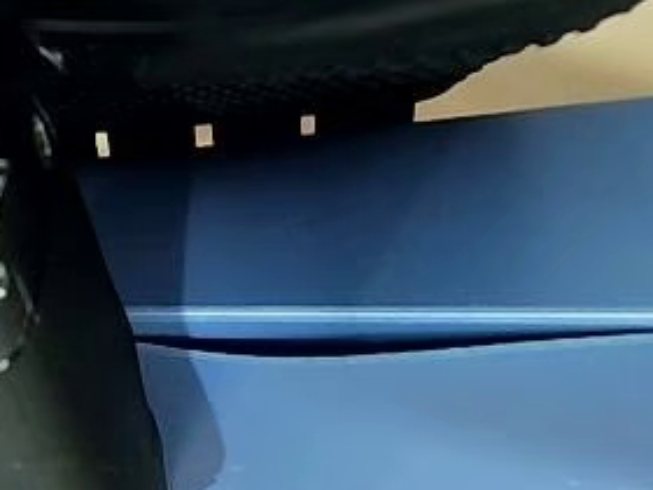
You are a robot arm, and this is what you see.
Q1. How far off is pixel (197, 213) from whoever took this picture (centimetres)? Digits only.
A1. 9.3

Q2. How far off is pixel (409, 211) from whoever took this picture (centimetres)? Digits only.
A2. 9.8

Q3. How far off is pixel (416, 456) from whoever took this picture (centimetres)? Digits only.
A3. 10.5

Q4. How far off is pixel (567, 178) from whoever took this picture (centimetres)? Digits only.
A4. 10.5

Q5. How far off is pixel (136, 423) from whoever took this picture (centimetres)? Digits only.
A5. 6.6

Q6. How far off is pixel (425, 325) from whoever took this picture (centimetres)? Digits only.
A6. 8.8

